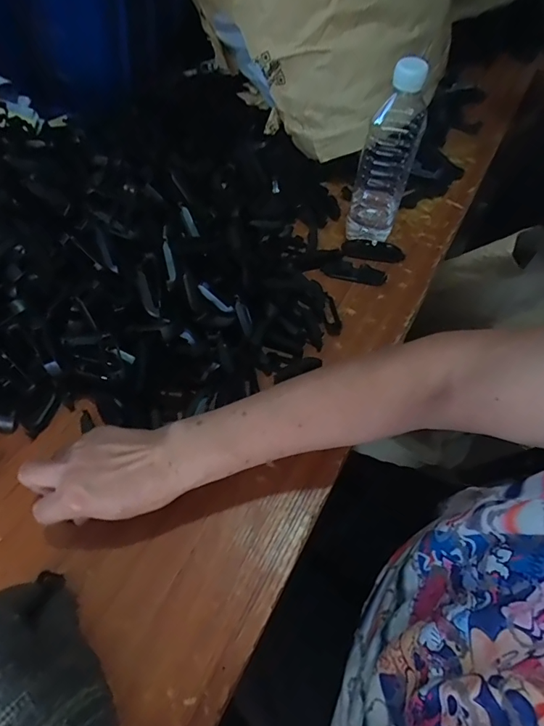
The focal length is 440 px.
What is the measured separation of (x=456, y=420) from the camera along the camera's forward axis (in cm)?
34.6

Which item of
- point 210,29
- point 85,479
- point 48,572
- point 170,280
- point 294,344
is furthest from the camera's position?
point 210,29

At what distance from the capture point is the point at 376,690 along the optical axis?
0.360m

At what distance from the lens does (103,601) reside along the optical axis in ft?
1.241

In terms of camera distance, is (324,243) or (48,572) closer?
(48,572)

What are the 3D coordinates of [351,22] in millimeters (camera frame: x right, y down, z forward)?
(96, -411, 534)

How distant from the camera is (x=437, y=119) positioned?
29.31 inches

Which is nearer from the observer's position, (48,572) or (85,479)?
(85,479)

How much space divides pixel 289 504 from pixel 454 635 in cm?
17.5

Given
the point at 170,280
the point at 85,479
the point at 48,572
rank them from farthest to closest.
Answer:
the point at 170,280
the point at 48,572
the point at 85,479

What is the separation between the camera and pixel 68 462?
13.85 inches

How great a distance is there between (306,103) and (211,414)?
0.464 metres

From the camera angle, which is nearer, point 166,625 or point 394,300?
point 166,625

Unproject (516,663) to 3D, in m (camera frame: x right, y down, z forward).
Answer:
(0.135, 0.165, 0.243)

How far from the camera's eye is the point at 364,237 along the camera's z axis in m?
0.598

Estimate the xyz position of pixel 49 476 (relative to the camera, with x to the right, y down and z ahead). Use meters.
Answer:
(-0.178, 0.091, 0.354)

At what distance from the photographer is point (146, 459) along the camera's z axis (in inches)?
13.66

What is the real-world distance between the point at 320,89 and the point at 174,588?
603mm

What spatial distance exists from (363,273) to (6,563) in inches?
19.29

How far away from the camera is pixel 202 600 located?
0.380 metres

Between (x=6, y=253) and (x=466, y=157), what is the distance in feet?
2.268

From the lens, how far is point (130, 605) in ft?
1.235

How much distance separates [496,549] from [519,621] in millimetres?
49
